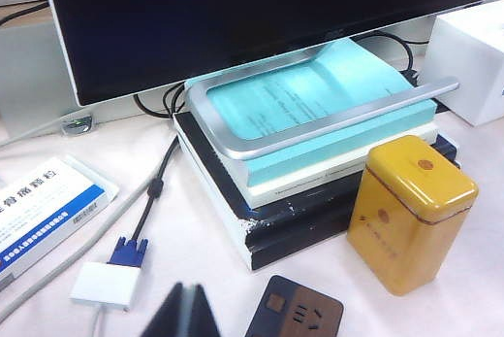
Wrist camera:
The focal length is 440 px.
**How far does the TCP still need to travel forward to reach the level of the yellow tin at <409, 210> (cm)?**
22 cm

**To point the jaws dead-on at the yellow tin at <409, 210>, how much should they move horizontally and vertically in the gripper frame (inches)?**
6 in right, 7 in down

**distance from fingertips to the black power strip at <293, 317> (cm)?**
33 cm

